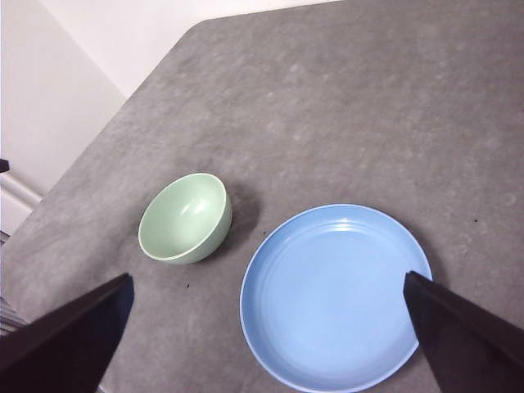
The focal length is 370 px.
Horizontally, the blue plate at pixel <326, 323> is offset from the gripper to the right.
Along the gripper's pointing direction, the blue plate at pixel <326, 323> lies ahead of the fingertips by 20.1 cm.
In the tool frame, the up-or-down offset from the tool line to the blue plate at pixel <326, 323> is 18.7 cm down.
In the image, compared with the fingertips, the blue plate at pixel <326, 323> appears lower.
